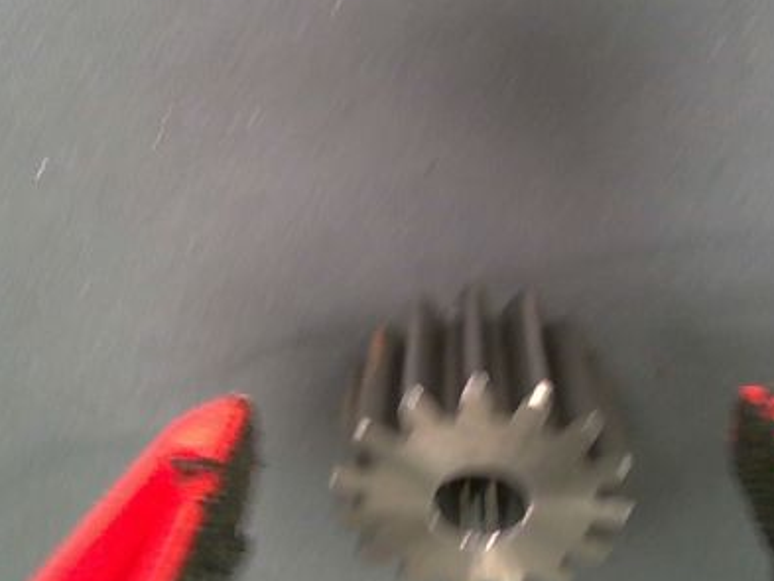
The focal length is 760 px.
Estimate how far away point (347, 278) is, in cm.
13.7
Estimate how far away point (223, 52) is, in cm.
12.0
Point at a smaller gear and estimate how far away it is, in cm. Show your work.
Location: (487, 471)
Endpoints: (347, 511), (606, 395)
Apparent span = sqrt((606 - 347)**2 + (511 - 395)**2) = 284 px
Real span ~ 3.7 cm
Distance = focal length * real span / apparent span = 760 * 3.7 / 284 = 9.9 cm
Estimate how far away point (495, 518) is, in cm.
10.2
